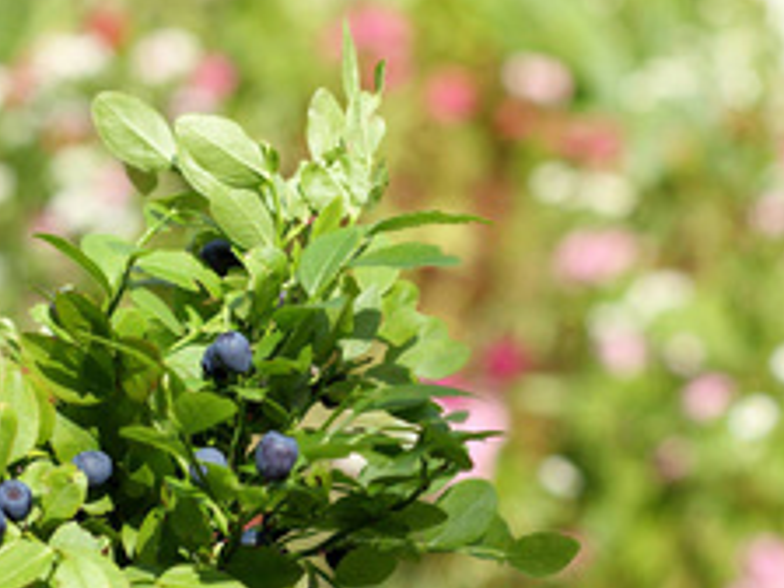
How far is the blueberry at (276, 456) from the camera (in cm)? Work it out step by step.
Edges: (274, 431), (274, 482)
True size: about 2.8 cm
Size in pixels = 482 - 431 = 51 px
Focal length: about 1460 px
Depth = focal length * true size / size in pixels = 1460 * 2.8 / 51 = 80.2 cm
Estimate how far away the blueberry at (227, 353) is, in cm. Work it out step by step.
Edges: (201, 359), (253, 359)
True size: about 2.9 cm
Size in pixels = 253 - 201 = 52 px
Depth = focal length * true size / size in pixels = 1460 * 2.9 / 52 = 81.4 cm
